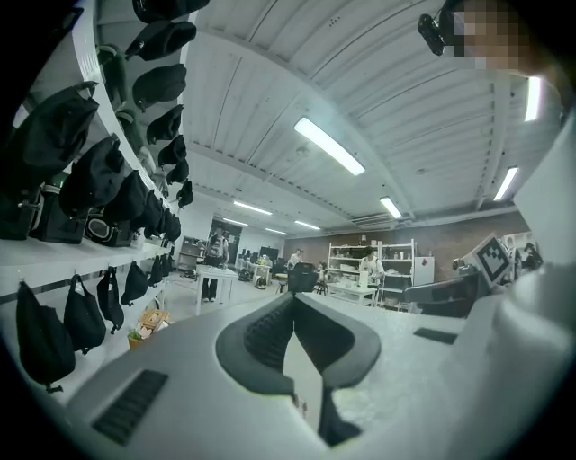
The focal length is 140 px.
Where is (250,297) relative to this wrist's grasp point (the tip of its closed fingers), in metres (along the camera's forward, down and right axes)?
(3.044, 1.733, -1.004)

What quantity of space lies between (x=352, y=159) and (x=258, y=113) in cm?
137.3

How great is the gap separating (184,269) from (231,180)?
3543 mm

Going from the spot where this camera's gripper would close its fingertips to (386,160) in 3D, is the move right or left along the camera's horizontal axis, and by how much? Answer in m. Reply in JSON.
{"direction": "right", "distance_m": 1.575}

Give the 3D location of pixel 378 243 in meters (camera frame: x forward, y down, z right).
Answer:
(3.715, 0.467, 2.709)

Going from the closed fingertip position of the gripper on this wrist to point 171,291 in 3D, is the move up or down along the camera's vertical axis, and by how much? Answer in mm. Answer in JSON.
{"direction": "down", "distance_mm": 1296}

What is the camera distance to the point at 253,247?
17.775ft

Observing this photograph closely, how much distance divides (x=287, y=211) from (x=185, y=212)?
362.4cm

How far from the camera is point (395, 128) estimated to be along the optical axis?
124.4 centimetres

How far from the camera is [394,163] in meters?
1.828

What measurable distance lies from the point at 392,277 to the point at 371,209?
2085mm

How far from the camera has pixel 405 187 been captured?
7.557ft

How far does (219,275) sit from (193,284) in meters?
2.103

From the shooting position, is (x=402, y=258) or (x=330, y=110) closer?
(x=330, y=110)

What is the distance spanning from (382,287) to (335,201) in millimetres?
2792

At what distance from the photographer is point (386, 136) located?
140.0 cm

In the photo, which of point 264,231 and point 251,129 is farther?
point 264,231

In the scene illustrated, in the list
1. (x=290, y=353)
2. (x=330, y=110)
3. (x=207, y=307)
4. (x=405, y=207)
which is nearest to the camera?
(x=330, y=110)

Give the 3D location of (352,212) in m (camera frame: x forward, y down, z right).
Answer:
(4.118, -0.495, 2.006)

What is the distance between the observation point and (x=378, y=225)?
4.135 m

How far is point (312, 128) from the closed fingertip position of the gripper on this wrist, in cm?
160.4

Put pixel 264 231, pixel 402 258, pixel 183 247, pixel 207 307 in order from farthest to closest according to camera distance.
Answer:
pixel 264 231 → pixel 183 247 → pixel 402 258 → pixel 207 307

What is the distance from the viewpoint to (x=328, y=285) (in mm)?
2446

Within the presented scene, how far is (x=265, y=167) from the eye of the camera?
2620 millimetres

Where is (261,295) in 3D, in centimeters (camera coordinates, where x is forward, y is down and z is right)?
(355.2, 190.5, -80.0)

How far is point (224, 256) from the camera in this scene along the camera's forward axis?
8.688 ft

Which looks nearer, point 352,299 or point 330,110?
point 330,110
